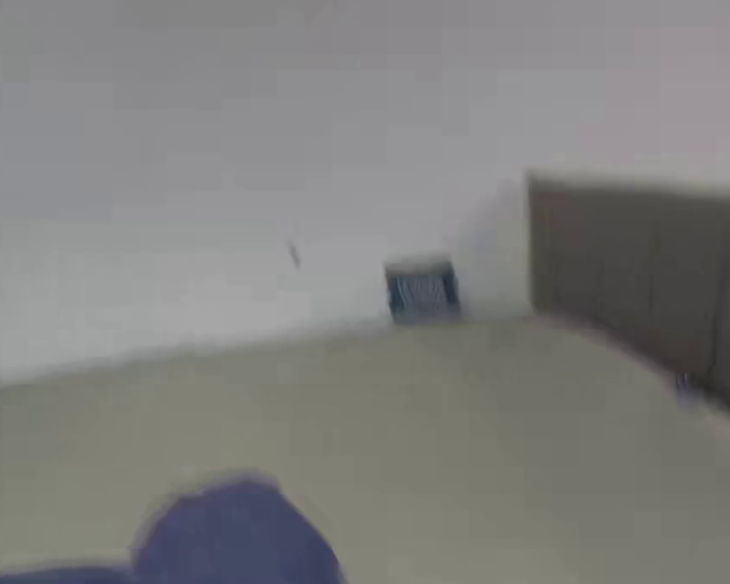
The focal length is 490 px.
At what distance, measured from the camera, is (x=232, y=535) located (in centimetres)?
43.4

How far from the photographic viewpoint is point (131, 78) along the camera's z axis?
3.415 feet

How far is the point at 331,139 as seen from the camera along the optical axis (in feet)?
3.78

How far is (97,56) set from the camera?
101.3cm

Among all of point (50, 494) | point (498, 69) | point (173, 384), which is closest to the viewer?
point (50, 494)

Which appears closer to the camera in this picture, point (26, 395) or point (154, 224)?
point (26, 395)

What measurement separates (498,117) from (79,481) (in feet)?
3.97

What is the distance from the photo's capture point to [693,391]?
591 millimetres

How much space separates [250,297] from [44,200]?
595mm

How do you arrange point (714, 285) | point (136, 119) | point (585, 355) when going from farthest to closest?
1. point (136, 119)
2. point (585, 355)
3. point (714, 285)

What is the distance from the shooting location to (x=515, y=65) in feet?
3.89

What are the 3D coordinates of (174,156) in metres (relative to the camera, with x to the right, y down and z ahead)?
(-0.446, -0.339, 1.096)

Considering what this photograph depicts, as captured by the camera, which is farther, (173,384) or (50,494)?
(173,384)

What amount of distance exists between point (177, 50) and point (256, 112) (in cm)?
25.8

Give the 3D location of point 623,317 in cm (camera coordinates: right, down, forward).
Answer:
(46.1, 3.0, 80.0)

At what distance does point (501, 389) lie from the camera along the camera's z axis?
729 millimetres

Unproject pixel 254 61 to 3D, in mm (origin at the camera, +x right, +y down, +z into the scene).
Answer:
(-252, -563, 1086)

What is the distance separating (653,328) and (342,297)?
0.73m

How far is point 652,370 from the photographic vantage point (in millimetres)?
685

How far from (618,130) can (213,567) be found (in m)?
1.43

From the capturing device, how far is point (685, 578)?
32.0cm

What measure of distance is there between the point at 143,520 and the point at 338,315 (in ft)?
2.64

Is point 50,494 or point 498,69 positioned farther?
point 498,69
